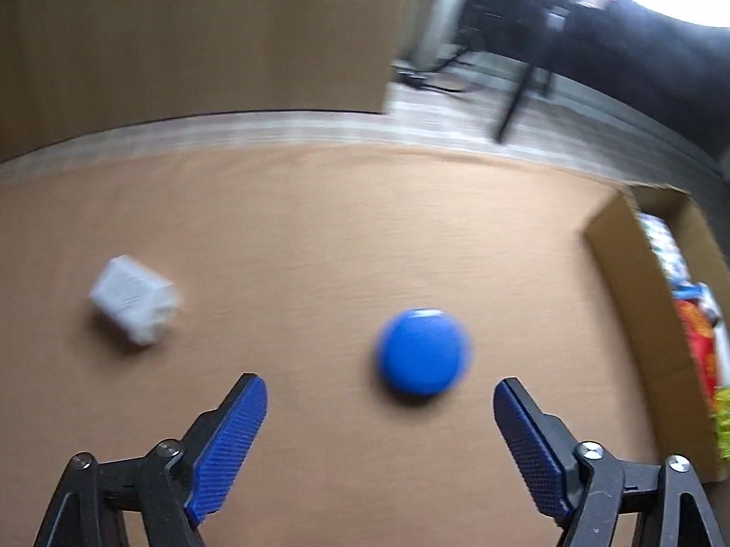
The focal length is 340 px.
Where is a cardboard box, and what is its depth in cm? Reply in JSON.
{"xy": [634, 288], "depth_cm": 21.1}
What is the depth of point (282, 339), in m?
0.176
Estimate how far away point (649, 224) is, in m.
0.236
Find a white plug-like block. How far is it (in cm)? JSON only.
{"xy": [134, 300], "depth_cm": 14.5}
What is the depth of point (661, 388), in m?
0.187
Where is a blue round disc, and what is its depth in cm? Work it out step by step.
Pixel: (422, 351)
Edge pixels: (376, 344), (469, 361)
Size in the image = √((469 − 376)² + (361 − 344)²) = 95 px
Physical size ≈ 5.0 cm
Depth = focal length × physical size / size in the image = 340 × 5.0 / 95 = 17.9 cm
